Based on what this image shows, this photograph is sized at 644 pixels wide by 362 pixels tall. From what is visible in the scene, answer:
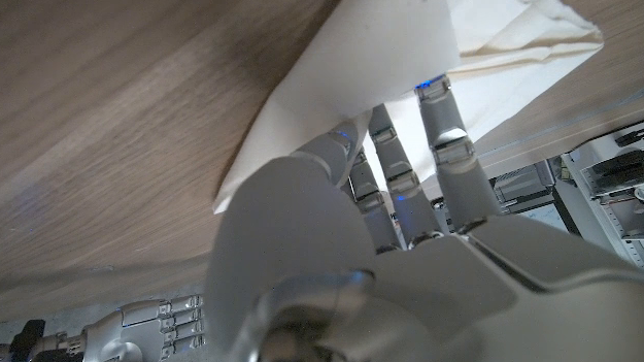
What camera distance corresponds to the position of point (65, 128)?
116mm

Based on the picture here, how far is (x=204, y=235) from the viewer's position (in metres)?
0.35

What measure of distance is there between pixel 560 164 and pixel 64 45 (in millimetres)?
2630

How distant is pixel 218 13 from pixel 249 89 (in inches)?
1.46

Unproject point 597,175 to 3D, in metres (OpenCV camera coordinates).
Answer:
(1.994, -0.032, 1.629)

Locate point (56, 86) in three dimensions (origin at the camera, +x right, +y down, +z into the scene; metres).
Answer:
(-0.108, -0.035, 0.097)

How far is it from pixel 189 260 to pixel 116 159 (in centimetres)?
39.5

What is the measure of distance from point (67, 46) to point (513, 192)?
237.3 centimetres

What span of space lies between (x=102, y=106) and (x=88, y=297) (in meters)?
0.70

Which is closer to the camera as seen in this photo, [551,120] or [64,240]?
[64,240]

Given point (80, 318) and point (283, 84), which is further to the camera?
point (80, 318)

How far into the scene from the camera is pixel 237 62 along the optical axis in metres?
0.11

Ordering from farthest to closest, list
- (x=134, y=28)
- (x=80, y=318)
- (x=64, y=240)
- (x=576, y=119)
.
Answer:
(x=80, y=318) → (x=576, y=119) → (x=64, y=240) → (x=134, y=28)

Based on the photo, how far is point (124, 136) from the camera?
0.13 metres

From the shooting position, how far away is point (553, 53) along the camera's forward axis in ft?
0.54

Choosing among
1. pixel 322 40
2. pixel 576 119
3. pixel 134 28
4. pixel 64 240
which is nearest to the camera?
pixel 134 28

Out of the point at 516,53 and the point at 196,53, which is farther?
the point at 516,53

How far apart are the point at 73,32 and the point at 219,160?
10.0 cm

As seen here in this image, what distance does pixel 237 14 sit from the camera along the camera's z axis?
0.09 m

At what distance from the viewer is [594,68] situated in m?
0.20

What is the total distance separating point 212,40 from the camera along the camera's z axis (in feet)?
0.32

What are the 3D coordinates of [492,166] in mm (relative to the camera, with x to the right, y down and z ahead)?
(338, -26, 451)

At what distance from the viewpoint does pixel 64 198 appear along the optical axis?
167mm
